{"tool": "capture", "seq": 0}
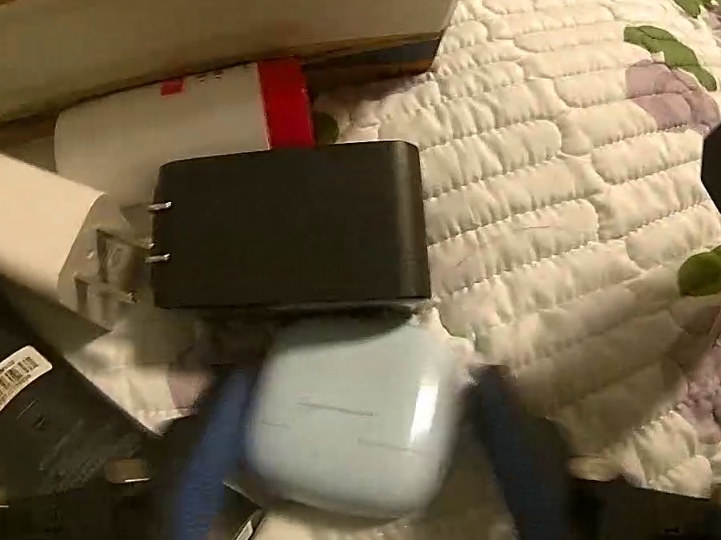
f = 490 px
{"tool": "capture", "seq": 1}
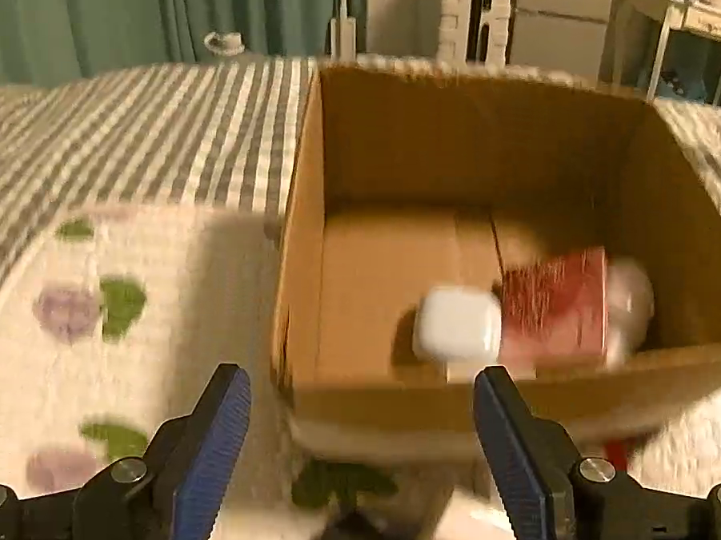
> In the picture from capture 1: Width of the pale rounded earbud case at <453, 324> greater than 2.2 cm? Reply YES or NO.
YES
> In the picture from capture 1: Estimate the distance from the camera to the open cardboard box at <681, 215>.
roughly 24.2 cm
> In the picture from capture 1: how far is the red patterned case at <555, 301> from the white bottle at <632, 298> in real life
roughly 4.9 cm
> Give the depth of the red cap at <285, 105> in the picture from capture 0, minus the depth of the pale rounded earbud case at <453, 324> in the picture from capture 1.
-13.5 cm
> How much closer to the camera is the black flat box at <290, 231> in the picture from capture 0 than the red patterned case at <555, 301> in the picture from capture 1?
15.8 cm
